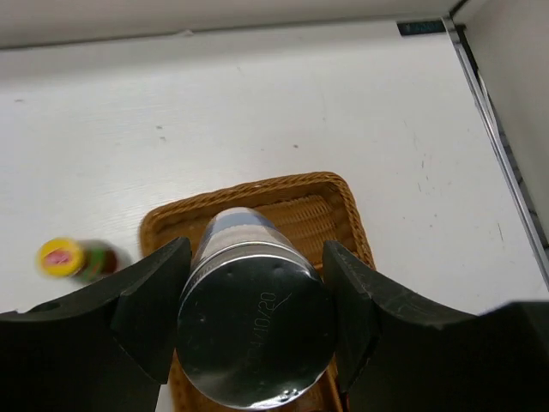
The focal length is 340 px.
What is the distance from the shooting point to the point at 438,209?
1.907 feet

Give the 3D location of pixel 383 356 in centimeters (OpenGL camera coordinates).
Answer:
(2.5, -3.1, -7.1)

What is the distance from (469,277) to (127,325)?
2.023 feet

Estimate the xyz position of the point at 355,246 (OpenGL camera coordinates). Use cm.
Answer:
(12.4, -5.3, -47.8)

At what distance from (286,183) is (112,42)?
35.3 cm

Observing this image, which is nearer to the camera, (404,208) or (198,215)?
(198,215)

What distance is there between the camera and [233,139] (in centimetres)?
52.9

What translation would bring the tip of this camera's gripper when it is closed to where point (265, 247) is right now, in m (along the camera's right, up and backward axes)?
(0.004, 0.003, 0.025)

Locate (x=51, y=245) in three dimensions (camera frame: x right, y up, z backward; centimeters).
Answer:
(-17.8, -2.9, -27.4)

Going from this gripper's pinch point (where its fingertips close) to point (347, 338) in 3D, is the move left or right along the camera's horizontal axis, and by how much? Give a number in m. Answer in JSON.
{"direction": "right", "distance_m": 0.030}

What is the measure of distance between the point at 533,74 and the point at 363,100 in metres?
0.351

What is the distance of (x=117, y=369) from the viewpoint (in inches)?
3.22

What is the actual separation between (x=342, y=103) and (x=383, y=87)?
9.3cm

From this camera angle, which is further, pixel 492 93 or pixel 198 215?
pixel 492 93

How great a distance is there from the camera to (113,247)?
45.9cm

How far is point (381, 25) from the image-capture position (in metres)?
0.642

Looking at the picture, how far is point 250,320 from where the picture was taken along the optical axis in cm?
11.6

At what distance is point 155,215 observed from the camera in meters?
0.421

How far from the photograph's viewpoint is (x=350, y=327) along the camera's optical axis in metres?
0.101

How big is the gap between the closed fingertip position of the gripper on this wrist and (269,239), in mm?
15

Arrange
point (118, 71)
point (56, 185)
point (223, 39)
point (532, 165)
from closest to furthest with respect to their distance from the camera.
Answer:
1. point (56, 185)
2. point (118, 71)
3. point (223, 39)
4. point (532, 165)

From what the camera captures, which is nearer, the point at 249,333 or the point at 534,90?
the point at 249,333

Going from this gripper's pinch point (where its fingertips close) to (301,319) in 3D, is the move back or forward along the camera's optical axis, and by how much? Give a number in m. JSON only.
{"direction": "back", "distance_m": 0.031}

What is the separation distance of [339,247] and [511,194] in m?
0.655

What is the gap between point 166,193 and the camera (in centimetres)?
49.0

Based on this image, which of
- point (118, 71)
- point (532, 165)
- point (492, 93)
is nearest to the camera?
point (118, 71)

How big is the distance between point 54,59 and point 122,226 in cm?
27.2
